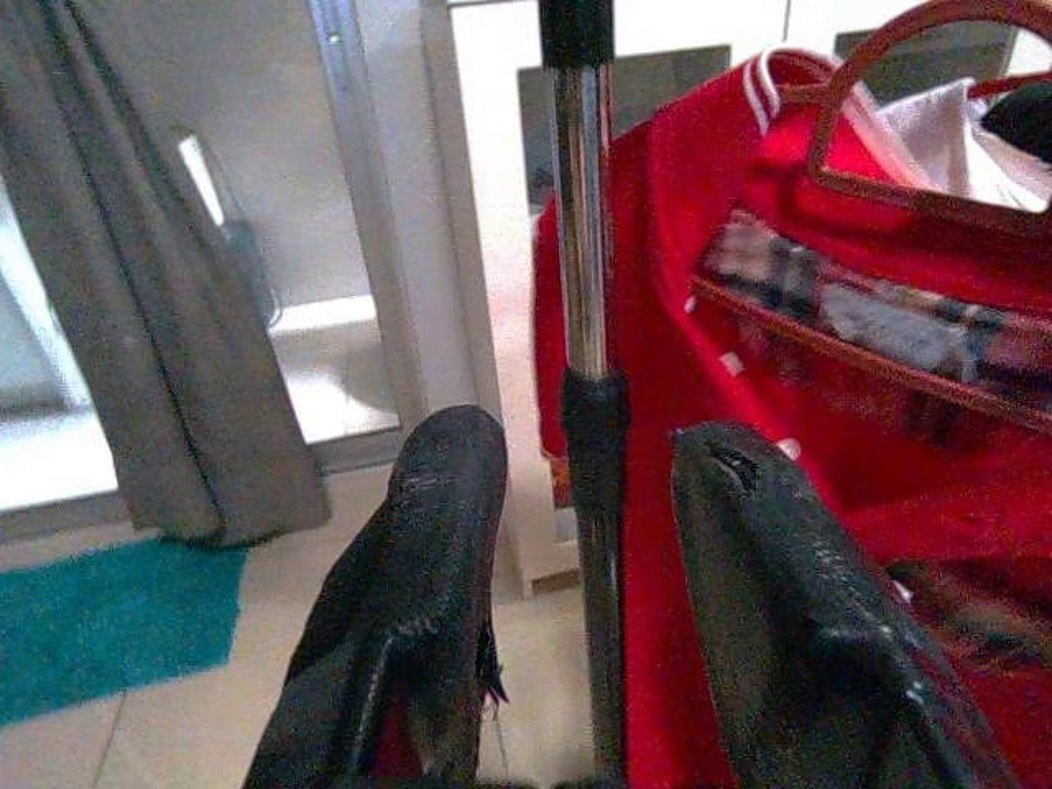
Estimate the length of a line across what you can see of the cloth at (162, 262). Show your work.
Real size ≈ 24.1 cm
Opposite edges: (54, 304), (222, 240)
Size in the image = sqrt((222 - 54)^2 + (304 - 240)^2) = 180 px
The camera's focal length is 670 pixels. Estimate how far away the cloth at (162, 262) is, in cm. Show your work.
Depth = focal length * real size / size in the image = 670 * 24.1 / 180 = 89.7 cm
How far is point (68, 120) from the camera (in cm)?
82.5
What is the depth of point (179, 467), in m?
1.064
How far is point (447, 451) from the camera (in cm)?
8.3
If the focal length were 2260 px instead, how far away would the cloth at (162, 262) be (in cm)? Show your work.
Depth = focal length * real size / size in the image = 2260 * 24.1 / 180 = 302.6 cm
